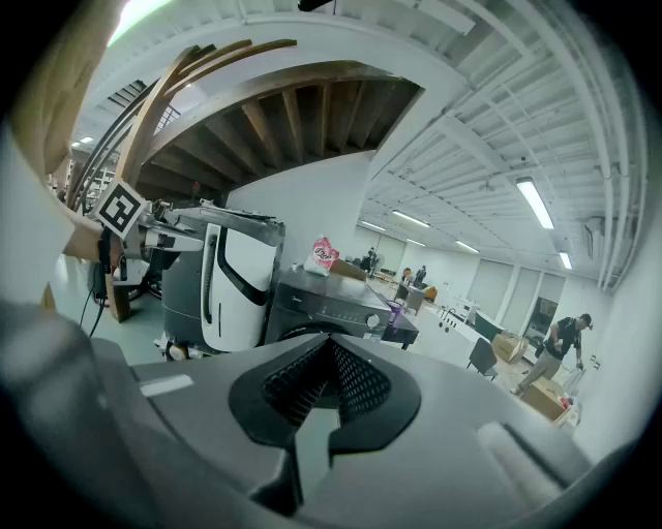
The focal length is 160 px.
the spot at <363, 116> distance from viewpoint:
4.0 feet
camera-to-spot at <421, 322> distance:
10.7 feet
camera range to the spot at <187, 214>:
2.1 feet
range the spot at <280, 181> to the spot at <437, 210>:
11.4 feet
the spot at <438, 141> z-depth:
4.4 feet
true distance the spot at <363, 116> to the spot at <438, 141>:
3.1 feet
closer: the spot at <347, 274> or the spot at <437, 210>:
the spot at <347, 274>
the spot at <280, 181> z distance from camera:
6.1 feet
